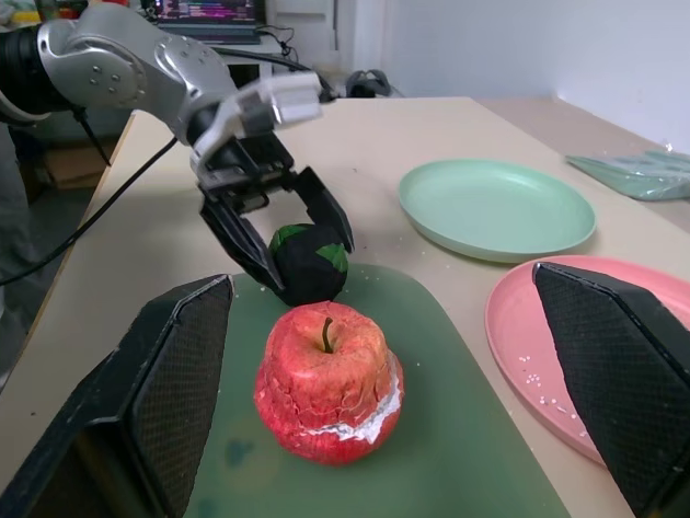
Would pixel (x=496, y=412) be farther from the viewpoint than pixel (x=101, y=223)? Nope
Which object, pixel (x=656, y=463) or pixel (x=182, y=68), has more distance to the camera? Pixel (x=182, y=68)
How far is pixel (x=208, y=94) from me, looking through this camera, in cm? Roughly is fine. 30 cm
Give the depth of pixel (x=210, y=323) relative to the camera. (in cm) Roughly is fine. 8 cm
what is distance of pixel (x=502, y=117) to the camera
(in cm) Roughly is fine. 75 cm
